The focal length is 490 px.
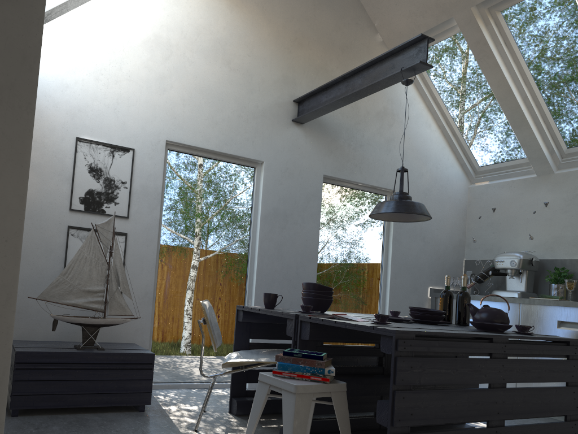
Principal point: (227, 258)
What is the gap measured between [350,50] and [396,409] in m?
4.12

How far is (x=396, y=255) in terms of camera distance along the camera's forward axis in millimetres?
5405

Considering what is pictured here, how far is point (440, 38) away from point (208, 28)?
2.44m

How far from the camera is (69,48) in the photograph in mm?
3880

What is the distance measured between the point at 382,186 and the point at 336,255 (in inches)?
37.3

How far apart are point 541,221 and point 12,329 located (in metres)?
5.23

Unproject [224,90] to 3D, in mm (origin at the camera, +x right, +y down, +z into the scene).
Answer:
(-17, -1529, 4485)

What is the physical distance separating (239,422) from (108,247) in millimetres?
1529

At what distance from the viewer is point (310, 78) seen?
16.1 feet

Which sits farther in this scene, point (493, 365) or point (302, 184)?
point (302, 184)

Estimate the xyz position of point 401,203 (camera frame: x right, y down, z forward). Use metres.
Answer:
(1.19, -0.38, 3.37)

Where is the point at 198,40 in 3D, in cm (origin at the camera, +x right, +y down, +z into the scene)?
(-24, -193, 438)

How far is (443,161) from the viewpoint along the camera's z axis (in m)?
5.76

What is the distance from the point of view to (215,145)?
4.44m

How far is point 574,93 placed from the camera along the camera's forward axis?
15.0ft

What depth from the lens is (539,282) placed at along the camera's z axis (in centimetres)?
508

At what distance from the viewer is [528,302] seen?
15.1 feet

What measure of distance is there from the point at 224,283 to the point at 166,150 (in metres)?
1.29

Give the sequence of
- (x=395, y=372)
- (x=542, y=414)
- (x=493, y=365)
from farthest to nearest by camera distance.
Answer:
(x=542, y=414)
(x=493, y=365)
(x=395, y=372)

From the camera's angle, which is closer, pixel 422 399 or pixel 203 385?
pixel 422 399

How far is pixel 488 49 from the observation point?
15.3 feet

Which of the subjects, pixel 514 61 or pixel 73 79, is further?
pixel 514 61

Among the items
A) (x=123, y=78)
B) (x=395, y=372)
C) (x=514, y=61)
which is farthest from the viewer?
(x=514, y=61)
